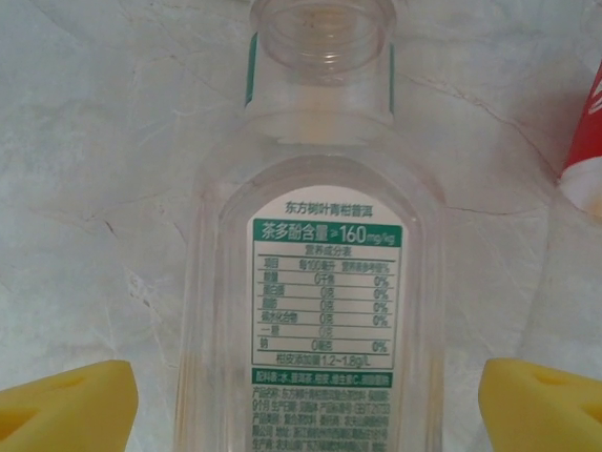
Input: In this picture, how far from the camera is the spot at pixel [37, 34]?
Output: Around 5.6 inches.
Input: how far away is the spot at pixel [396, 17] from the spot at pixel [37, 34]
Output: Roughly 5.0 inches.
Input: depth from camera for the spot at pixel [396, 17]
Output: Estimated at 5.8 inches.
